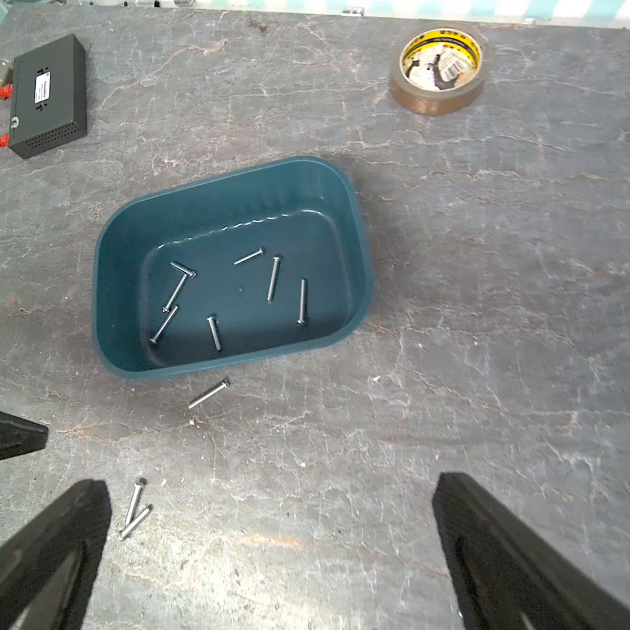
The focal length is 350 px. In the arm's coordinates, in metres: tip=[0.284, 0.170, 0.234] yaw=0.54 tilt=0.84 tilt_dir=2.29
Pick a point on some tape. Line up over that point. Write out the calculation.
Tape: at (441, 62)
Going straight down, the gripper lands at: (323, 465)
Gap right in the image ~ 0.143 m
Gap up in the image ~ 0.370 m
Image right, in the arm's axes = (cos(yaw), sin(yaw)) = (cos(0.54), sin(0.54)) = (0.858, 0.514)
Image up, in the arm's axes = (-sin(yaw), cos(yaw)) = (-0.514, 0.858)
Move = gap right * image right + gap up * image up = 0.143 * (0.858, 0.514) + 0.370 * (-0.514, 0.858) = (-0.067, 0.391) m
New position = tip + move = (0.284, 0.170) + (-0.067, 0.391) = (0.217, 0.561) m
Length of the move = sqrt((-0.067)**2 + 0.391**2) = 0.397 m
Lined up before moving (within 0.02 m)? 0.397 >= 0.02, so no
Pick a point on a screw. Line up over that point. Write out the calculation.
Screw: at (276, 259)
Going straight down, the gripper lands at: (323, 465)
Gap right in the image ~ -0.038 m
Gap up in the image ~ 0.181 m
Image right, in the arm's axes = (cos(yaw), sin(yaw)) = (cos(0.54), sin(0.54)) = (0.858, 0.514)
Image up, in the arm's axes = (-sin(yaw), cos(yaw)) = (-0.514, 0.858)
Move = gap right * image right + gap up * image up = -0.038 * (0.858, 0.514) + 0.181 * (-0.514, 0.858) = (-0.126, 0.136) m
New position = tip + move = (0.284, 0.170) + (-0.126, 0.136) = (0.158, 0.306) m
Length of the move = sqrt((-0.126)**2 + 0.136**2) = 0.185 m
Lined up before moving (within 0.02 m)? 0.185 >= 0.02, so no
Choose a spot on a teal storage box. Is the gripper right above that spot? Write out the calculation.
Teal storage box: at (284, 206)
Going straight down, the gripper lands at: (323, 465)
Gap right in the image ~ -0.029 m
Gap up in the image ~ 0.232 m
Image right, in the arm's axes = (cos(yaw), sin(yaw)) = (cos(0.54), sin(0.54)) = (0.858, 0.514)
Image up, in the arm's axes = (-sin(yaw), cos(yaw)) = (-0.514, 0.858)
Move = gap right * image right + gap up * image up = -0.029 * (0.858, 0.514) + 0.232 * (-0.514, 0.858) = (-0.144, 0.184) m
New position = tip + move = (0.284, 0.170) + (-0.144, 0.184) = (0.140, 0.354) m
Length of the move = sqrt((-0.144)**2 + 0.184**2) = 0.234 m
Lined up (within 0.02 m)? 0.234 >= 0.02, so no
